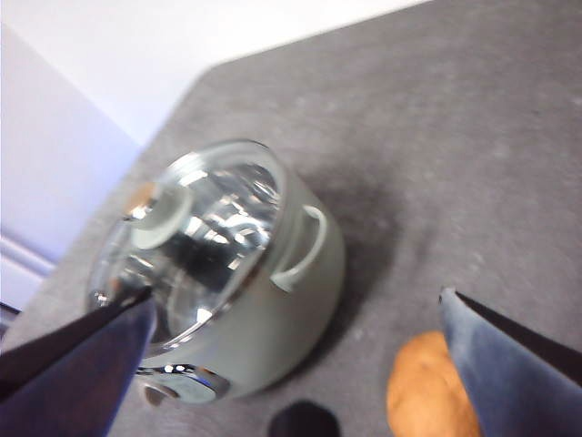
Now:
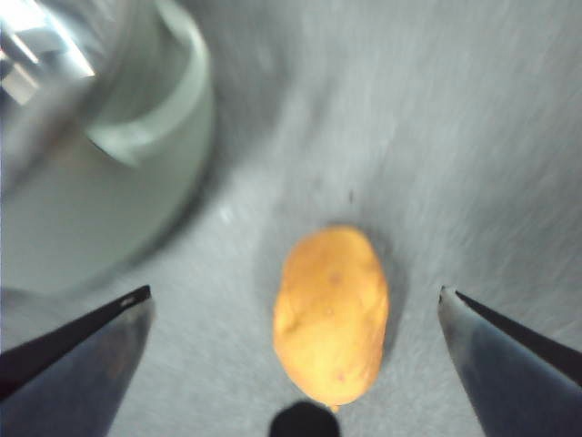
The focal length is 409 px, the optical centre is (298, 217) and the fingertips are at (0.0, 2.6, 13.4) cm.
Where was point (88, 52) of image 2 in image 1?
[266, 231]
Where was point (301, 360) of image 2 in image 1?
[405, 428]
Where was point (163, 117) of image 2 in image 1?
[306, 260]
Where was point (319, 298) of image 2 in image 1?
[413, 379]
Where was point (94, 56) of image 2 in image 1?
[269, 233]
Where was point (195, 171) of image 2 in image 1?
[334, 301]
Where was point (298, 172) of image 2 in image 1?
[409, 298]
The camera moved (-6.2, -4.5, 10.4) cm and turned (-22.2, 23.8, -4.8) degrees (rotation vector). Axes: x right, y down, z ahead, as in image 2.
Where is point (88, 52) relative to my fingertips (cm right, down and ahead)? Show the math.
In image 1: (266, 231)
Lens distortion: small, but the parallax is too slight for a reliable depth
Depth by eye ~ 17.0 cm
Right of the camera = (x - centre x) * depth / focal length = (88 - 298) * 17.0 / 409 = -8.7 cm
Down from the camera = (y - centre y) * depth / focal length = (52 - 217) * 17.0 / 409 = -6.9 cm
Offset = (right, down, depth) - fingertips = (-8.7, -6.9, 17.0) - (0.0, 2.6, 13.4) = (-8.7, -9.5, 3.6) cm
Would closing now pinch that exact spot? no
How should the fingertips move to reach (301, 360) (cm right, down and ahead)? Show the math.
In image 1: (405, 428)
Lens distortion: small
With the camera's turn undone = (405, 428) rotated by (22.2, -23.8, 4.8) degrees = (219, 251)
Parallax in y = 251 - 360 = -109 px
Pixels from centre = 251 - 217 = 34 px
Depth = (focal length * move down - pixels from centre * move ahead) / parallax = (409 * (-4.5) - 34 * 10.4) / (-109) = (-1840.5 - 353.6) / (-109) = -2194.1 / (-109) = 20.1 cm
Right of the camera = (x - centre x) * depth / focal length = (301 - 298) * 20.1 / 409 = 0.1 cm
Down from the camera = (y - centre y) * depth / focal length = (360 - 217) * 20.1 / 409 = 7.0 cm
Offset = (right, down, depth) - fingertips = (0.1, 7.0, 20.1) - (0.0, 2.6, 13.4) = (0.1, 4.4, 6.7) cm
Would closing now pinch that exact spot? no
